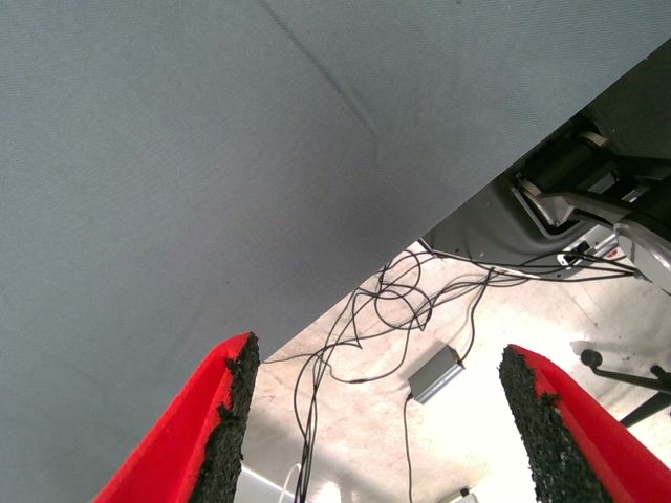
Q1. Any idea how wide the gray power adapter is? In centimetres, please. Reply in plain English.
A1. About 9.2 centimeters across.

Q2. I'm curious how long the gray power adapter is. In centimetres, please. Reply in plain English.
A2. That's around 22.2 centimeters.

